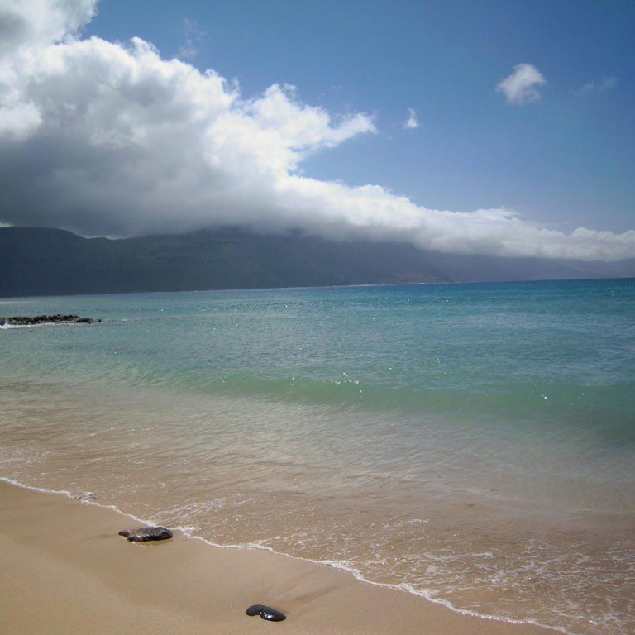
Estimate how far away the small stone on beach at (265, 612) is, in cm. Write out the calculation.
Edge pixels: (247, 608), (286, 618)
True size ≈ 33.9 cm
Apparent size = √((286 - 247)² + (618 - 608)²) = 40 px
Focal length ≈ 470 px
Distance = focal length × true size / apparent size = 470 × 33.9 / 40 = 398.3 cm
